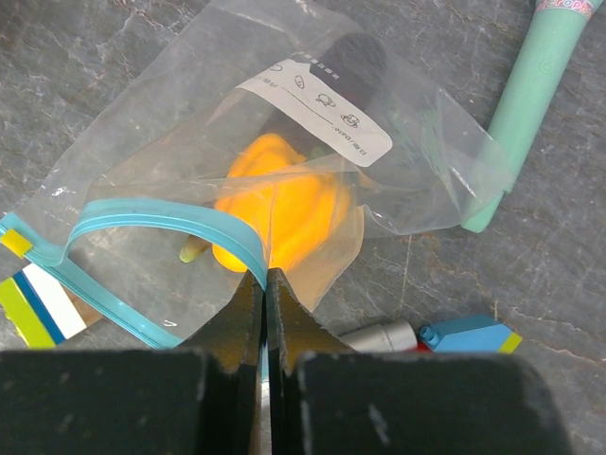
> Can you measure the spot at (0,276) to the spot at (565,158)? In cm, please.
Just about 47.5 cm.
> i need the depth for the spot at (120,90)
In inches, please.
Maybe 12.7 in.
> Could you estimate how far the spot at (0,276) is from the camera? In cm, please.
It's roughly 32.2 cm from the lens.
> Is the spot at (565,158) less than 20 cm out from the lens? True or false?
False
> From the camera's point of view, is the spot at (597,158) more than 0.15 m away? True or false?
True
